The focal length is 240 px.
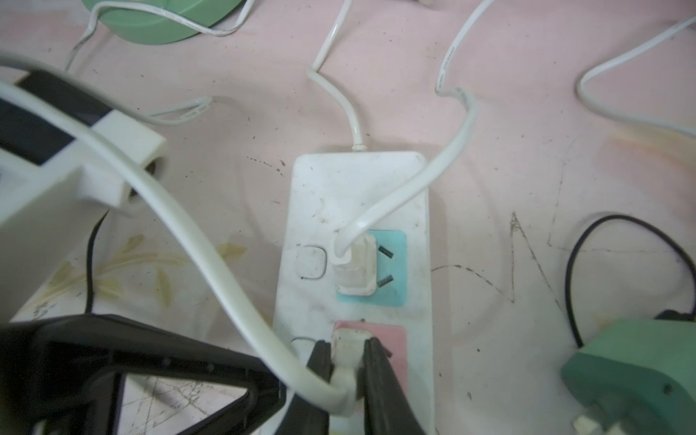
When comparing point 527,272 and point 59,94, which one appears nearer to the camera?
point 59,94

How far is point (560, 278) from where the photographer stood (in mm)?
137

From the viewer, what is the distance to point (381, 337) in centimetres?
11.4

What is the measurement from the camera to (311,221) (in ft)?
0.440

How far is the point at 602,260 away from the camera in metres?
0.136

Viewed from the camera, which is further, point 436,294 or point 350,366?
point 436,294

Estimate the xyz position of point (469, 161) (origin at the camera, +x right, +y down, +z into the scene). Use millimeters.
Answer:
(82, -32, 160)

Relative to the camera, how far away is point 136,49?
0.236 metres

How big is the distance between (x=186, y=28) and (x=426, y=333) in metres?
0.294

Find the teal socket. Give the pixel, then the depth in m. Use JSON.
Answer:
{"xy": [392, 265], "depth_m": 0.123}

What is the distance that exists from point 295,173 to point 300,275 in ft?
0.177

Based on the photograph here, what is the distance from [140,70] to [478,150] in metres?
0.298

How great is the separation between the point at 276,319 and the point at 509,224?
14.3cm

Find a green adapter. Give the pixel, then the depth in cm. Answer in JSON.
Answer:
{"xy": [633, 368], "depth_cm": 9.5}

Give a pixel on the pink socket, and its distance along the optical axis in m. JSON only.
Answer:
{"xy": [391, 339], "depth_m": 0.113}

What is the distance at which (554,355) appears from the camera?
0.128 meters

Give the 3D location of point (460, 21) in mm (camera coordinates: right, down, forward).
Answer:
(91, -142, 192)

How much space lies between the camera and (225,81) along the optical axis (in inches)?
8.19

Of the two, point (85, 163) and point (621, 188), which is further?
point (621, 188)

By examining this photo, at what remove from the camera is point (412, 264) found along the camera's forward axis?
12.2 cm
